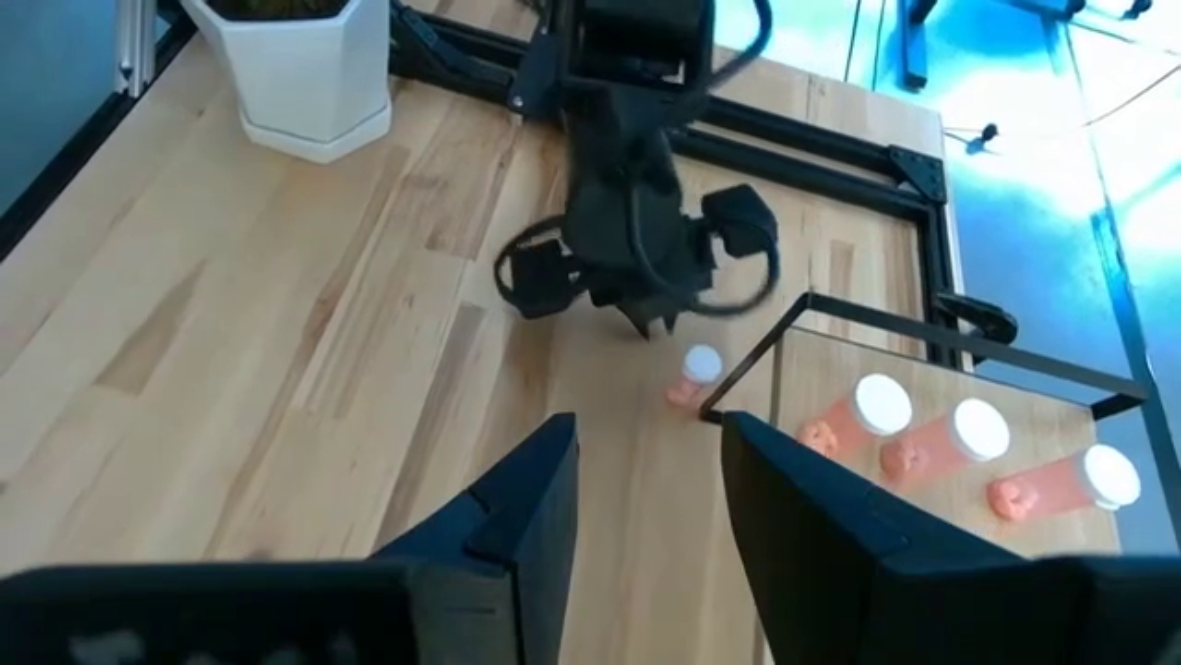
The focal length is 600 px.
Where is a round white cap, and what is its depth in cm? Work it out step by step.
Pixel: (882, 409)
Endpoints: (858, 382), (903, 428)
Size in pixels = sqrt((903 - 858)**2 + (428 - 382)**2) = 64 px
True size ~ 2.8 cm
Distance = focal length * true size / size in pixels = 600 * 2.8 / 64 = 26.2 cm
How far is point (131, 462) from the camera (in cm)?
38.1
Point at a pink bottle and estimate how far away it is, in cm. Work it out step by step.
Pixel: (1093, 479)
Endpoints: (999, 514), (1133, 467)
Size in pixels = sqrt((1133 - 999)**2 + (514 - 467)**2) = 142 px
True size ~ 6.6 cm
Distance = focal length * true size / size in pixels = 600 * 6.6 / 142 = 27.9 cm
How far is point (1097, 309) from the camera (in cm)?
185.1
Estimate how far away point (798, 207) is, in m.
0.595
